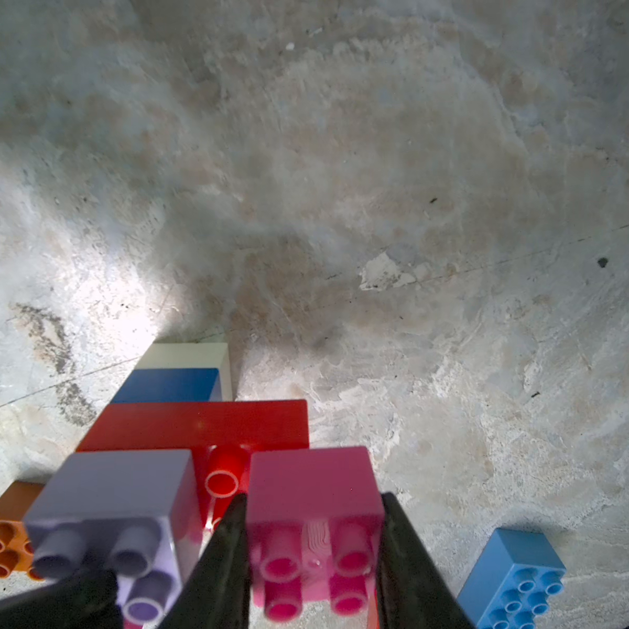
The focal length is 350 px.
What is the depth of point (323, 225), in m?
0.13
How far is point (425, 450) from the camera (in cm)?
17.7
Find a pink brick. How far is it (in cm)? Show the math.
Pixel: (314, 503)
Opposite edges: (248, 537), (380, 531)
Size in the image = sqrt((380 - 248)^2 + (537 - 531)^2) = 132 px
True size: about 2.9 cm
Distance from the camera = focal length * true size / size in the image = 350 * 2.9 / 132 = 7.7 cm
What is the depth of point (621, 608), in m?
0.24
